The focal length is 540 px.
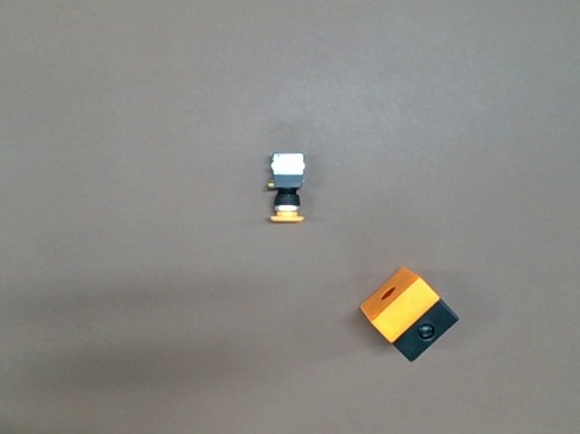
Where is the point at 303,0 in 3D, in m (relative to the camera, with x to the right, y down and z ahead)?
(0.015, -0.240, 0.623)

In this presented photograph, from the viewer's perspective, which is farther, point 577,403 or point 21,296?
point 577,403

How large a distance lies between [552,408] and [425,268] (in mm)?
245

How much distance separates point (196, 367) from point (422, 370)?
0.279 meters

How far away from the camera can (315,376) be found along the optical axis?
25.84 inches

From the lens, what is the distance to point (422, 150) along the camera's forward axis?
0.642 metres

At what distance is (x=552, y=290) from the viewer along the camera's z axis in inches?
26.07

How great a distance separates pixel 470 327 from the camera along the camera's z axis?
66.1cm

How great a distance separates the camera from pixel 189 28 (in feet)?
2.031

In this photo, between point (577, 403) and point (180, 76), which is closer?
point (180, 76)

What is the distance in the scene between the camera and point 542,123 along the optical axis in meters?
0.647

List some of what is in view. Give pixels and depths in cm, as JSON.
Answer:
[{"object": "orange cube", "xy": [406, 314], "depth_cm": 57.7}, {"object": "yellow-capped button", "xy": [288, 189], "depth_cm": 61.4}]

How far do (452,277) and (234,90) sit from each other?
338 mm

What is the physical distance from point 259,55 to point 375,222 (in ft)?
0.767

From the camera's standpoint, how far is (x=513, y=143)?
0.647m

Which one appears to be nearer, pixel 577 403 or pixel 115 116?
pixel 115 116

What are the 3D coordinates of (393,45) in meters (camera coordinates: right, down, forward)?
(0.116, -0.192, 0.632)

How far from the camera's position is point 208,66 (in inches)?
24.52
